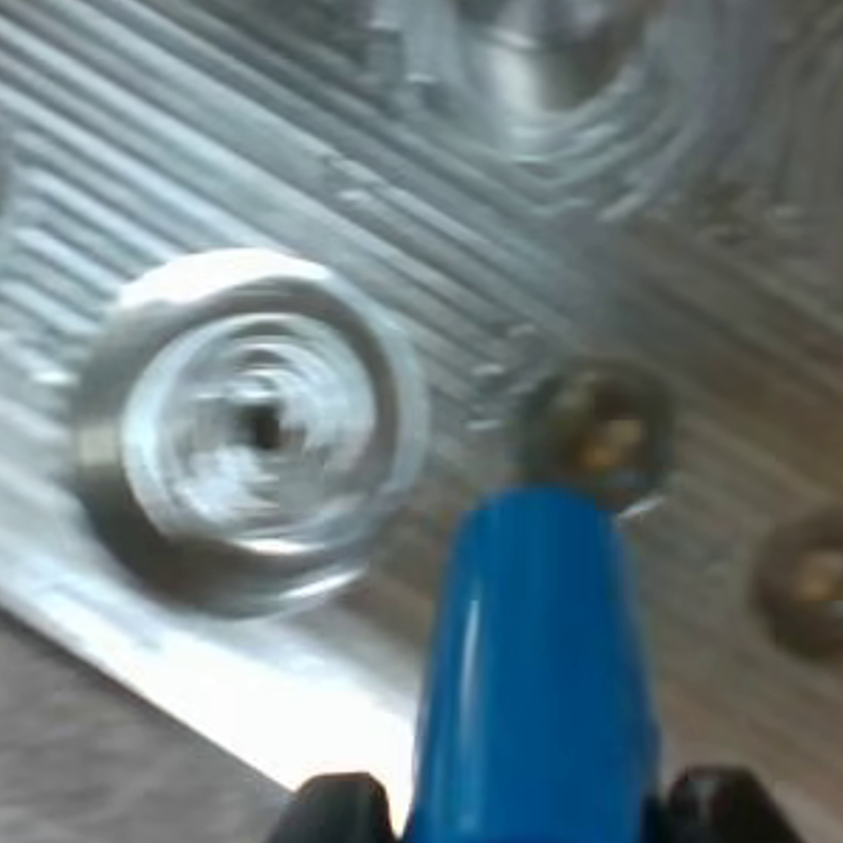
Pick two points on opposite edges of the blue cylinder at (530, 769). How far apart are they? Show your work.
True span ≈ 1.6 cm
Endpoints: (418, 769), (658, 769)
Span in the image = 658 - 418 = 240 px
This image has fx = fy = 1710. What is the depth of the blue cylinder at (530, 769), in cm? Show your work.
Depth = focal length × true span / span in the image = 1710 × 1.6 / 240 = 11.4 cm
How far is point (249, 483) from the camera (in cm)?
18.7
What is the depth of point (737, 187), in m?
0.182
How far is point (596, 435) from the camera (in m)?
0.184
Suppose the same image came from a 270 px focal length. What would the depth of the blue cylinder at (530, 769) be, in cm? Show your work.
Depth = focal length × true span / span in the image = 270 × 1.6 / 240 = 1.8 cm
